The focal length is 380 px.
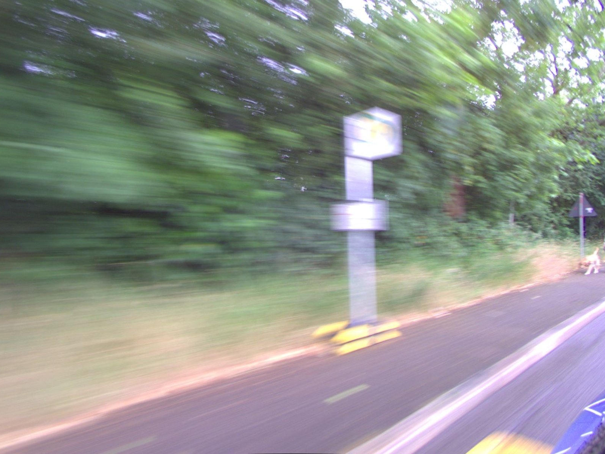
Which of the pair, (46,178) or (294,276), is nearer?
(46,178)

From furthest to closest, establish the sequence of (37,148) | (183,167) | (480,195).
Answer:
(480,195), (183,167), (37,148)

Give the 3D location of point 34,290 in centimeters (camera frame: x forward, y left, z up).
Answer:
(416, 300, -69)

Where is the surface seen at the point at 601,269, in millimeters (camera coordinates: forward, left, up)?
(11548, -9046, -1252)

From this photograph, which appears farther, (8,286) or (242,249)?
(242,249)

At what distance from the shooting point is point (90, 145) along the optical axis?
3116mm

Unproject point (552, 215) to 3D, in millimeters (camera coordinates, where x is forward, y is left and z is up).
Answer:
(17127, -11245, 494)

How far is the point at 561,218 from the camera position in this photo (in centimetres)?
1769

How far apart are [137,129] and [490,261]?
8.19 m

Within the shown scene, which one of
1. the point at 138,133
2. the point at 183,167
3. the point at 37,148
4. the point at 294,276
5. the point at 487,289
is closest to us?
the point at 37,148

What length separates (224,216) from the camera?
524 centimetres

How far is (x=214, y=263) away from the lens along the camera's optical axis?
214 inches

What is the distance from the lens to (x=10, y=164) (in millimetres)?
3149

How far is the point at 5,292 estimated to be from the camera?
3675mm

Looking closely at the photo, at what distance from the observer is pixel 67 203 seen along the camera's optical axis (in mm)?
3319

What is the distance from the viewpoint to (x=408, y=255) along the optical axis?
8.97 metres

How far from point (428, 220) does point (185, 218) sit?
7.29m

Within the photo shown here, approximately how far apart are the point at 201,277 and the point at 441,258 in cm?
648

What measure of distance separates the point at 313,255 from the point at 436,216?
5.56 meters

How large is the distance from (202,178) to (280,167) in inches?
121

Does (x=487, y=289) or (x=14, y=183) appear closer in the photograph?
(x=14, y=183)

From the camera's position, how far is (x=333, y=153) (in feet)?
20.1

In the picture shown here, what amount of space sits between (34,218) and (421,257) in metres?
7.34
